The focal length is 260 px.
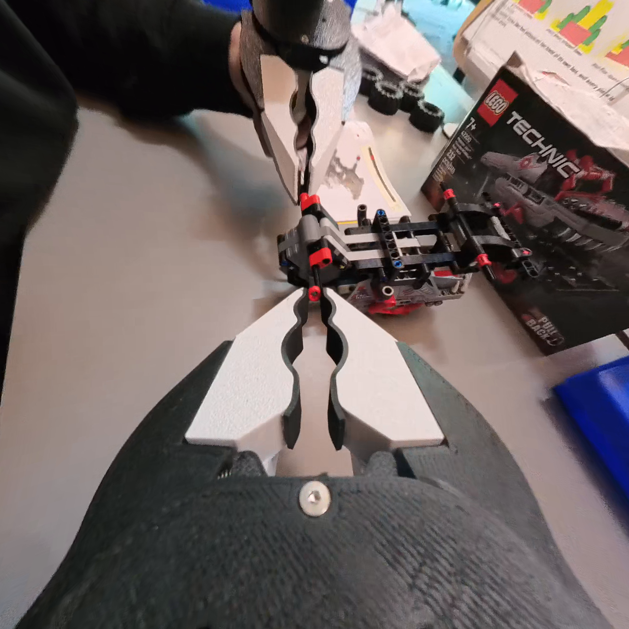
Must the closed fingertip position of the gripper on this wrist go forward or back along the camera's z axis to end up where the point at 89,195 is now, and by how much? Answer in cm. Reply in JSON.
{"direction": "forward", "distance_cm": 8.9}

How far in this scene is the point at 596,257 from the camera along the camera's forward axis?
227 mm

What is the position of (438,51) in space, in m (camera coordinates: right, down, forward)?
(1.426, -3.012, 3.027)

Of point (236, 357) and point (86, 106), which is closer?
point (236, 357)

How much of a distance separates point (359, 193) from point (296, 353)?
296mm

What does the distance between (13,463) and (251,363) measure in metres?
0.173

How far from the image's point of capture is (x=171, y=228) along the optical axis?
246 mm

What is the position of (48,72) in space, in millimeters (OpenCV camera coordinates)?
(-231, -210, 230)

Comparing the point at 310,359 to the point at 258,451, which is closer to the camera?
the point at 258,451

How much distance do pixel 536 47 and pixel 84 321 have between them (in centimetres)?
58.8

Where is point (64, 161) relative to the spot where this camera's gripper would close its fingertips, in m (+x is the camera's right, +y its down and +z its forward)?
(-0.239, -0.132, 0.099)

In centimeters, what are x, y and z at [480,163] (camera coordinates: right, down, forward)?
(18.5, -16.9, 29.6)

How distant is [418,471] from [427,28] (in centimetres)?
508.6

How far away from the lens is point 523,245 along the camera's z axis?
0.275 meters

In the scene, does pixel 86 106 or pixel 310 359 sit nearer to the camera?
pixel 310 359

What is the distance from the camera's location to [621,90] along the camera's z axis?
282 millimetres

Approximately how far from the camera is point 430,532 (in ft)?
0.149

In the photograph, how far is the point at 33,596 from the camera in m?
0.126

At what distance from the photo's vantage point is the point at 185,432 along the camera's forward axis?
2.56 inches

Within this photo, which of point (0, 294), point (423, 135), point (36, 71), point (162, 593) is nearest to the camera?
point (162, 593)

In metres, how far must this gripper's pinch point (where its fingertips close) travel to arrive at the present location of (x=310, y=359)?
0.083

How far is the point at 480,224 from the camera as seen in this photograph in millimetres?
209

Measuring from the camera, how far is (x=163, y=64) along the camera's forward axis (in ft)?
0.851

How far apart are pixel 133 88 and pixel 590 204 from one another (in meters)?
0.455

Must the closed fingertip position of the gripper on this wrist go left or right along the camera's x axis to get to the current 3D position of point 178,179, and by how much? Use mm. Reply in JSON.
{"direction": "left", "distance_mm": 143}

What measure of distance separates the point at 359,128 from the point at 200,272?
31.8 cm

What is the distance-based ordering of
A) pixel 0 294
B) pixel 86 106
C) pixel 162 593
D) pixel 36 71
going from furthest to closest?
pixel 86 106 > pixel 36 71 > pixel 0 294 > pixel 162 593
